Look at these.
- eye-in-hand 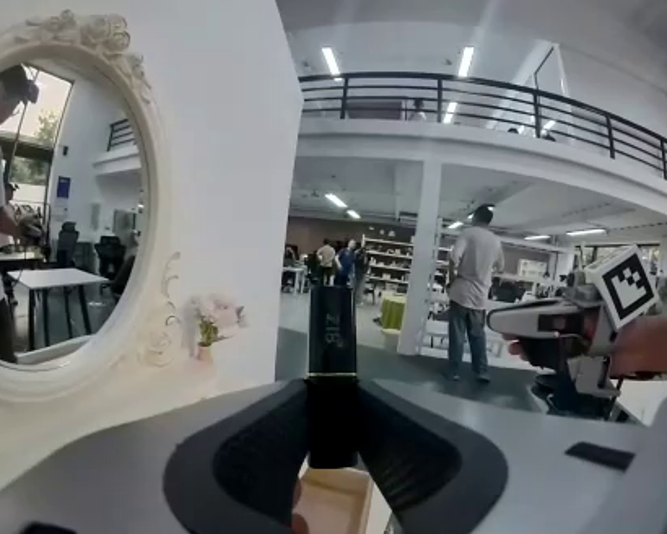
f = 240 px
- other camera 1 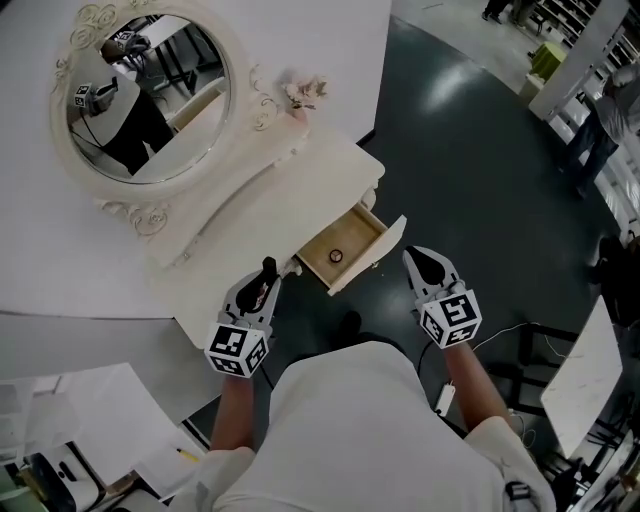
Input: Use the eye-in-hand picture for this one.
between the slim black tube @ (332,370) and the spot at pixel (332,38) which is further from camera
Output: the spot at pixel (332,38)
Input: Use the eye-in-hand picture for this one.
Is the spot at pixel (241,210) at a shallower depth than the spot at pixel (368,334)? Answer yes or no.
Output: yes
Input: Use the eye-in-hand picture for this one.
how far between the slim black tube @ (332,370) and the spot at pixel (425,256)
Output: 9.5 ft
